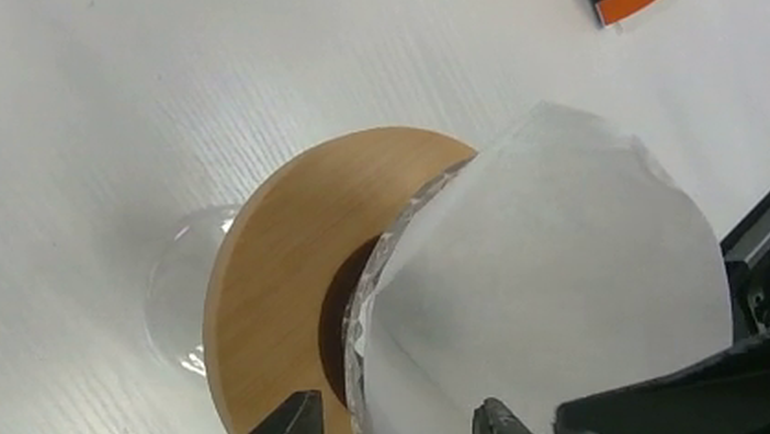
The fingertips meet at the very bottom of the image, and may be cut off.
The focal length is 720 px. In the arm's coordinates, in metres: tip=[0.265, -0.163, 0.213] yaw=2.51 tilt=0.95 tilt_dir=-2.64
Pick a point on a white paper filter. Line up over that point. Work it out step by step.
White paper filter: at (557, 276)
Spot straight below the gripper: (372, 410)
Offset right in the picture: about 0.044 m
Offset up in the picture: about 0.030 m
Picture right, in the arm's axes = (cos(yaw), sin(yaw)) = (cos(2.51), sin(2.51)) = (-0.807, 0.590)
Picture up, in the arm's axes = (-sin(yaw), cos(yaw)) = (-0.590, -0.807)
Move = offset right * picture right + offset up * picture up = 0.044 * (-0.807, 0.590) + 0.030 * (-0.590, -0.807) = (-0.053, 0.002) m
Goal = tip + move = (0.265, -0.163) + (-0.053, 0.002) = (0.212, -0.161) m
Distance to move = sqrt((-0.053)^2 + 0.002^2) = 0.053 m
Lined up before the move (within 0.02 m)? 0.053 >= 0.02, so no
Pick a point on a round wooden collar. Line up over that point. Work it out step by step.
Round wooden collar: at (293, 254)
Spot straight below the gripper: (372, 410)
Offset right in the picture: about -0.001 m
Offset up in the picture: about 0.037 m
Picture right, in the arm's axes = (cos(yaw), sin(yaw)) = (cos(2.51), sin(2.51)) = (-0.807, 0.590)
Picture up, in the arm's axes = (-sin(yaw), cos(yaw)) = (-0.590, -0.807)
Move = offset right * picture right + offset up * picture up = -0.001 * (-0.807, 0.590) + 0.037 * (-0.590, -0.807) = (-0.021, -0.030) m
Goal = tip + move = (0.265, -0.163) + (-0.021, -0.030) = (0.244, -0.193) m
Distance to move = sqrt((-0.021)^2 + (-0.030)^2) = 0.037 m
Lined up before the move (within 0.02 m)? 0.037 >= 0.02, so no
